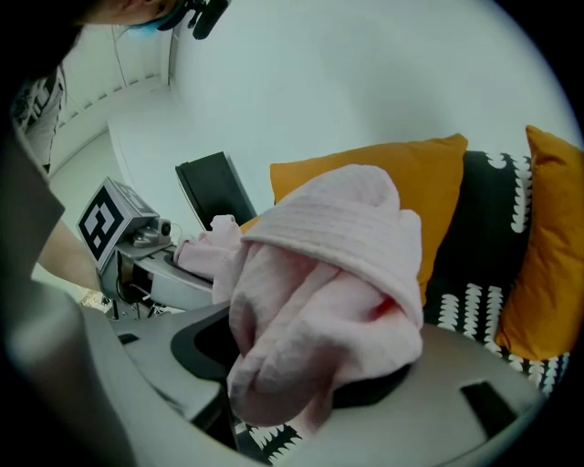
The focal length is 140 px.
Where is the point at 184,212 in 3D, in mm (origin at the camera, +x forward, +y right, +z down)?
(1505, -1393, -261)

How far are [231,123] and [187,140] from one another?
1.218 metres

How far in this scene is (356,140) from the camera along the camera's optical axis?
1.231ft

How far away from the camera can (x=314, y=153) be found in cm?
51.2

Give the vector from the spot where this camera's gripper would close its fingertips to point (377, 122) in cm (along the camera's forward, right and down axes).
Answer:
(19.0, 25.0, -37.1)

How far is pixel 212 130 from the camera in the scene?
91.9 centimetres

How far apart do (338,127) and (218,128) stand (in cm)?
96.8

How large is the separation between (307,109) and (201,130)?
1.321 metres

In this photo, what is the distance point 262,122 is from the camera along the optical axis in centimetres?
57.0

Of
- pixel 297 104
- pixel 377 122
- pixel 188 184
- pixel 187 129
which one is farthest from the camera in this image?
pixel 187 129

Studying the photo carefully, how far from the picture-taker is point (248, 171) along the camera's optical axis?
2.964 ft

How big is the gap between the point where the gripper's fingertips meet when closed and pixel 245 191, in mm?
1147

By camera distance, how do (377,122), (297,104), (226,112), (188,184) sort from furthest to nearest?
(188,184) → (226,112) → (297,104) → (377,122)

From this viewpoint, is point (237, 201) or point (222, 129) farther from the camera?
point (237, 201)

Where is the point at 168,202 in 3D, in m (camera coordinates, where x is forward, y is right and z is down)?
(1.413, -1.617, -0.394)

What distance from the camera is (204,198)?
0.936 m

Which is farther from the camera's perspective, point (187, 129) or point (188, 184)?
point (187, 129)

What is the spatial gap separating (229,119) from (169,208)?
1.464 m

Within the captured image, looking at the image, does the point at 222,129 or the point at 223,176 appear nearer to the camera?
the point at 222,129

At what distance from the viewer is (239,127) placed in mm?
690

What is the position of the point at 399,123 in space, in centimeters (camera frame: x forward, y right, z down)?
(25.9, 28.8, -29.8)

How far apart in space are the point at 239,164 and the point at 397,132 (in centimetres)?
97.2

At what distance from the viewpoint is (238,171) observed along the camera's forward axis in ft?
3.241

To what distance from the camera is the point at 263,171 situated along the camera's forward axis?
0.792 metres

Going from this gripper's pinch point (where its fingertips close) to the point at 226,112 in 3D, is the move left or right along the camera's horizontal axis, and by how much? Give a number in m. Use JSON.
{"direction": "left", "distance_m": 0.427}

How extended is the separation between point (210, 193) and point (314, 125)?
0.902 metres
